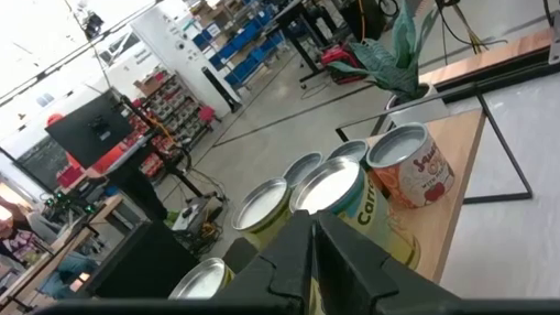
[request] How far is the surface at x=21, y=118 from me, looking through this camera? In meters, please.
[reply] 3.54m
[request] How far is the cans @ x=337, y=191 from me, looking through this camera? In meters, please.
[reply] 0.27m
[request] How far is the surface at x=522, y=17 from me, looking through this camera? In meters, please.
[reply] 2.12m
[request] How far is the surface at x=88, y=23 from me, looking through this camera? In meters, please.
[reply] 3.95m
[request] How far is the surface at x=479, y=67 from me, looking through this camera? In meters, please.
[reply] 0.74m
